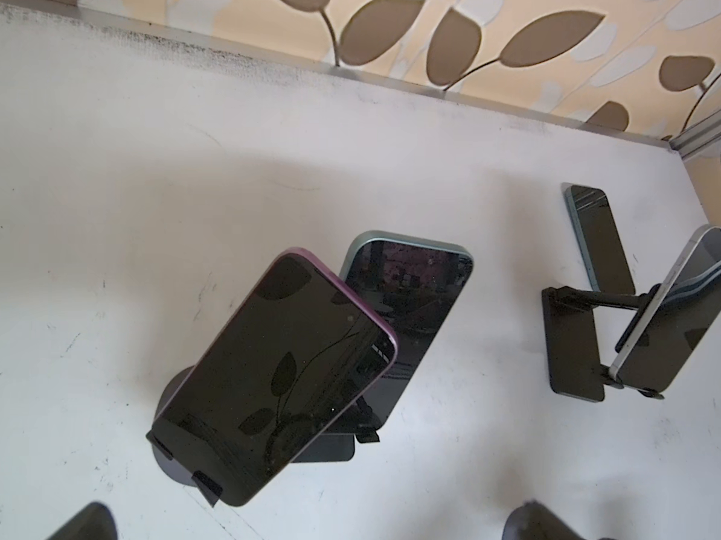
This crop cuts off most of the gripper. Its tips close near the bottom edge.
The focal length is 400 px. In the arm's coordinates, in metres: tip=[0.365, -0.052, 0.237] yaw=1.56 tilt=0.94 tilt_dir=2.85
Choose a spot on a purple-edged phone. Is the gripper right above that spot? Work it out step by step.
Purple-edged phone: pixel (273, 374)
Where the gripper would land: (217, 502)
Error right in the picture ≈ 0.012 m
Error up in the picture ≈ 0.055 m
Picture right, in the arm's axes = (cos(yaw), sin(yaw)) = (cos(1.56), sin(1.56)) = (0.011, 1.000)
Picture up, in the arm's axes = (-sin(yaw), cos(yaw)) = (-1.000, 0.011)
Move = error right × picture right + error up × picture up = 0.012 × (0.011, 1.000) + 0.055 × (-1.000, 0.011) = (-0.055, 0.013) m
Target = tip + move = (0.365, -0.052) + (-0.055, 0.013) = (0.310, -0.039) m
Length of the move = √((-0.055)² + 0.013²) = 0.057 m
Lined up (within 0.02 m)? 0.057 ≥ 0.02, so no
